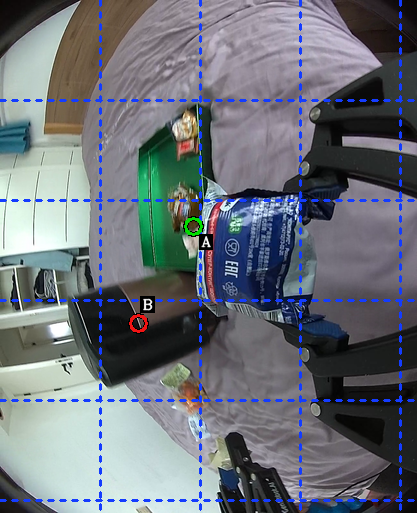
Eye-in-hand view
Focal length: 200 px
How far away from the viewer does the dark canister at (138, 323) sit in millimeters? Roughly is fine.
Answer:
226 millimeters
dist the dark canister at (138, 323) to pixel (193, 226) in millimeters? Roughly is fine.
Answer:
171 millimeters
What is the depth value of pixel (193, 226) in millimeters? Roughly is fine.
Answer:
313 millimeters
